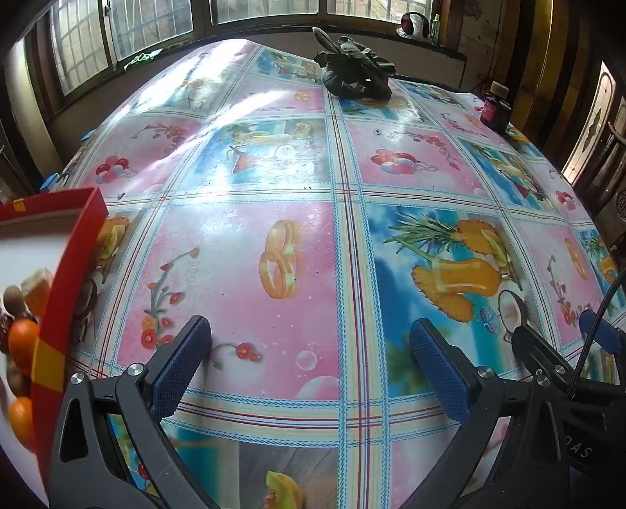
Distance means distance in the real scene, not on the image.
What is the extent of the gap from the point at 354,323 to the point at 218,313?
0.070 meters

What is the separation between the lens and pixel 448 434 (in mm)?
79

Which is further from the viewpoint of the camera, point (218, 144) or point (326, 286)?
point (218, 144)

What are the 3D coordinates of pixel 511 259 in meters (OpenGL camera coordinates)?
(0.155, -0.003, -0.138)

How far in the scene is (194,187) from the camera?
6.97 inches

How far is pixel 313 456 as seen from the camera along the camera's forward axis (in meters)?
0.078

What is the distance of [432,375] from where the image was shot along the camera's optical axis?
8.3cm

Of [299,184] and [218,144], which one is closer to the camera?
[299,184]

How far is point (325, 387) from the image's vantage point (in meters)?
0.098

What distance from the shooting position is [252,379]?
0.325 ft

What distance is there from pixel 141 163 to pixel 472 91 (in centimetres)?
159.3

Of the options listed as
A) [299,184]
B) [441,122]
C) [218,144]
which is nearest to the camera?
[299,184]

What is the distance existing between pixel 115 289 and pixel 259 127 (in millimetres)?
211

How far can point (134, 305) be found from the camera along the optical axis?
11.7 cm

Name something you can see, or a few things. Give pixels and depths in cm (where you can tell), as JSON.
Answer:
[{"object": "big table", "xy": [274, 235], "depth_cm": 14.7}, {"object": "red box", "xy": [74, 274]}]

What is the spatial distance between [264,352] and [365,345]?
0.049 m

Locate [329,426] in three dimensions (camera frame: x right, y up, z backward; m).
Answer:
(0.009, -0.075, -0.087)

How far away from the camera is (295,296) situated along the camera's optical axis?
0.124 m
